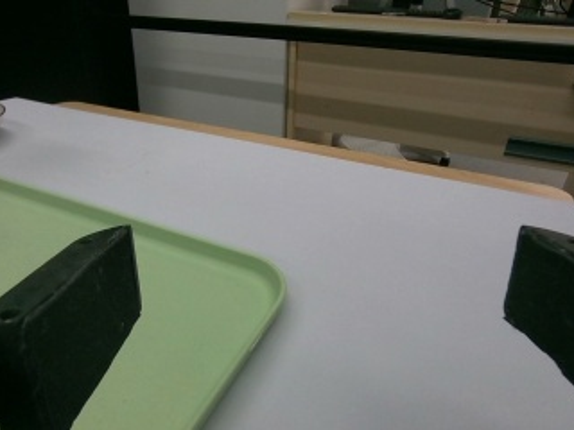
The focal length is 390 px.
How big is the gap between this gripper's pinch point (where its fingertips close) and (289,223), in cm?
19.3

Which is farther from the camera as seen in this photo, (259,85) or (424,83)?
(259,85)

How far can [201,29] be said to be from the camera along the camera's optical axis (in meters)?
1.22

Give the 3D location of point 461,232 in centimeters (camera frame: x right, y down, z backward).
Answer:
(13.6, 1.3, -30.4)

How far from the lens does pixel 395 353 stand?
0.635ft

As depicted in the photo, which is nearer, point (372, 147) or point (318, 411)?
point (318, 411)

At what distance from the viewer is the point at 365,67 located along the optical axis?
4.303 ft

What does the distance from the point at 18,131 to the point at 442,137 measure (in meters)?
1.20

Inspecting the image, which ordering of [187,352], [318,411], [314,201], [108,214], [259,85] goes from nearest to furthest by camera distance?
[318,411] → [187,352] → [108,214] → [314,201] → [259,85]

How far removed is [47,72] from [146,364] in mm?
1454

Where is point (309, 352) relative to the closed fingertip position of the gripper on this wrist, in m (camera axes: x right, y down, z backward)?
(0.002, 0.061, -0.080)

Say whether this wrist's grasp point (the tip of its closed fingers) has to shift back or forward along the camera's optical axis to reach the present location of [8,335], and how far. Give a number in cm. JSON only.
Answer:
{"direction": "back", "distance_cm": 5.7}

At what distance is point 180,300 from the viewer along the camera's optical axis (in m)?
0.22

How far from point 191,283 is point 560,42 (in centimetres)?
113.8

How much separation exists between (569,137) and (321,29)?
79.3 centimetres

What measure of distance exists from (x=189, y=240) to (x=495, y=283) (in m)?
0.20

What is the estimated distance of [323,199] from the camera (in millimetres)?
344

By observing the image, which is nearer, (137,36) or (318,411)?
(318,411)

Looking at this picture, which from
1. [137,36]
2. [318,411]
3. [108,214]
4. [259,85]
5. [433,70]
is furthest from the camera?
[137,36]

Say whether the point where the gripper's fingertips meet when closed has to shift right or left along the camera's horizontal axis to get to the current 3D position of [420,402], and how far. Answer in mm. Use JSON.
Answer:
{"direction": "right", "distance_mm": 50}

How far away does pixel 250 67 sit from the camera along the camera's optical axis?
151.4 cm

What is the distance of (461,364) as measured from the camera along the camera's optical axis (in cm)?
18.9

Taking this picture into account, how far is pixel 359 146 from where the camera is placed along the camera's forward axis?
6.182ft

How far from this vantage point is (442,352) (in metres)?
0.20

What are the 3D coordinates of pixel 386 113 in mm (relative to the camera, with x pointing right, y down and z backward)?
(347, -354, -1359)

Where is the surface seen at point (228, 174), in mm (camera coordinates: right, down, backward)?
(-58, -40, -387)

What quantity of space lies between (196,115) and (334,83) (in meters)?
0.66
